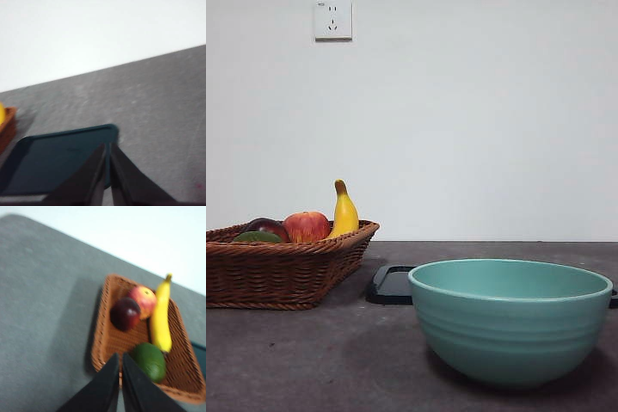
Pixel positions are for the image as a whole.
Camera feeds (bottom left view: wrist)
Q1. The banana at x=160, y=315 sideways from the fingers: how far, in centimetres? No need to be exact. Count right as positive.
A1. 9

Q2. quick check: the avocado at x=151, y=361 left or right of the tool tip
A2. right

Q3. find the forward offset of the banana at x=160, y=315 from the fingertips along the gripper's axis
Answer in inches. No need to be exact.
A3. 12

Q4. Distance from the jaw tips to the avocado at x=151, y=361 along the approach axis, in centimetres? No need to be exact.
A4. 16

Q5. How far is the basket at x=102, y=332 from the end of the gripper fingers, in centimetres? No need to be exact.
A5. 19

